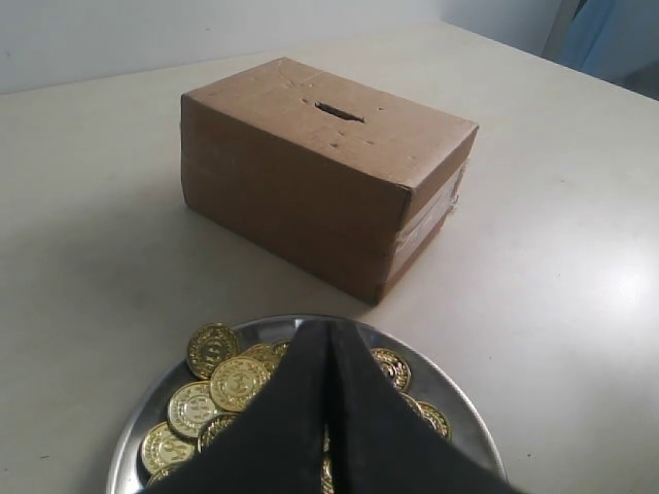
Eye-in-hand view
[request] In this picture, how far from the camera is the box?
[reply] Roughly 35.6 centimetres.
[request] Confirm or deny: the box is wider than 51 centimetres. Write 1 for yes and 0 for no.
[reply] 0
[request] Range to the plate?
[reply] Roughly 30.2 centimetres.
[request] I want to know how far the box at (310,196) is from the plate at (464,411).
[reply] Roughly 16.9 centimetres.
